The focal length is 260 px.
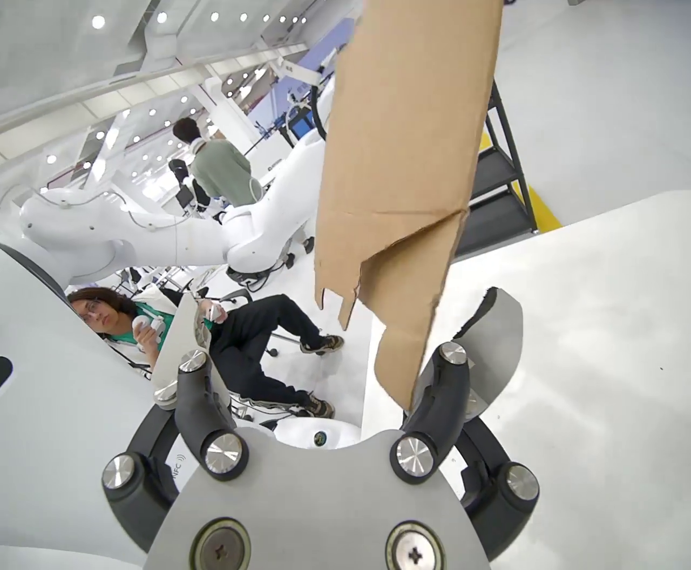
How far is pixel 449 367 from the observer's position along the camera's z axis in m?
0.077

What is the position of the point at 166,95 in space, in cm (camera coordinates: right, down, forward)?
(-263.1, -280.7, 396.6)

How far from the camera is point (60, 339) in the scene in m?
0.266

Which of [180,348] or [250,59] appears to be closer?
[180,348]

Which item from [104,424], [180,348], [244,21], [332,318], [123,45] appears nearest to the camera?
[180,348]

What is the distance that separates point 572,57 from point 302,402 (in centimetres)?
320.7

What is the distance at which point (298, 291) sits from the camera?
2.252 m

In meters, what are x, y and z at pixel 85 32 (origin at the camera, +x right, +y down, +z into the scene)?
(-2.963, -2.893, 2.741)

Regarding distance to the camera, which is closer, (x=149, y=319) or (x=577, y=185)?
(x=149, y=319)

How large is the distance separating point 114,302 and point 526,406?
4.225 feet

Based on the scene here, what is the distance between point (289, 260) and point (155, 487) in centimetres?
271.9

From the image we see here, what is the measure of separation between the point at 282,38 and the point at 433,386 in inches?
271.92

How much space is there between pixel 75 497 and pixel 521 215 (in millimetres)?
1507

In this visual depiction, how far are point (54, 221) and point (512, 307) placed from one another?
510mm

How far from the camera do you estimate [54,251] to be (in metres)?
0.335

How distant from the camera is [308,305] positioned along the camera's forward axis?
6.624 ft

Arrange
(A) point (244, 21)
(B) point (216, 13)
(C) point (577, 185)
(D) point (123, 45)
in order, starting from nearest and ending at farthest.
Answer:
(C) point (577, 185)
(D) point (123, 45)
(B) point (216, 13)
(A) point (244, 21)

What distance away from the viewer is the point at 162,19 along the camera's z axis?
3389 millimetres

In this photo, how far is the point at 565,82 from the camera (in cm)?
169.9

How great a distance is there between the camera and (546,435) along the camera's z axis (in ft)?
0.940

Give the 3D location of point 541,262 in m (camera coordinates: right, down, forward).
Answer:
(0.367, -0.017, 0.426)

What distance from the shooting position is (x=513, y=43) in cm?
267.6
